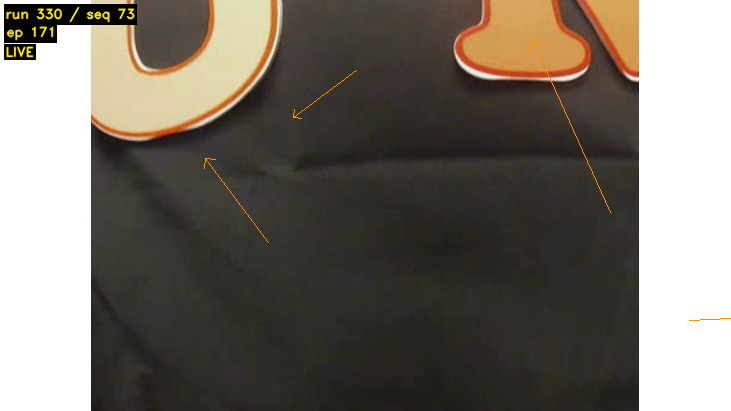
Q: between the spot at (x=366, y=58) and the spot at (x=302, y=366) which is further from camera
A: the spot at (x=302, y=366)
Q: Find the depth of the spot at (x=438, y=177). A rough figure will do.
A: 34 centimeters
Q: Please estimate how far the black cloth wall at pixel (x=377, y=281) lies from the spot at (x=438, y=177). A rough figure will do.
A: 13 centimeters
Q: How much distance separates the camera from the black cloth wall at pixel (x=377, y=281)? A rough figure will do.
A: 36 centimeters
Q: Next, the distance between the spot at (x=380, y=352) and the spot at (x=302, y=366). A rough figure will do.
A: 9 centimeters
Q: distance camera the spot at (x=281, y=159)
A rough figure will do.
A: 35 centimeters
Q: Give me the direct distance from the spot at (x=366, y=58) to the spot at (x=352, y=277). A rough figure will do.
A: 23 centimeters
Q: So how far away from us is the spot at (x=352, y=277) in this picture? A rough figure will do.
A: 37 centimeters
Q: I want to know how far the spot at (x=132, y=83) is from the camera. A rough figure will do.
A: 35 centimeters
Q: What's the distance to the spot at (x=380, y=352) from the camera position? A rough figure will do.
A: 38 centimeters
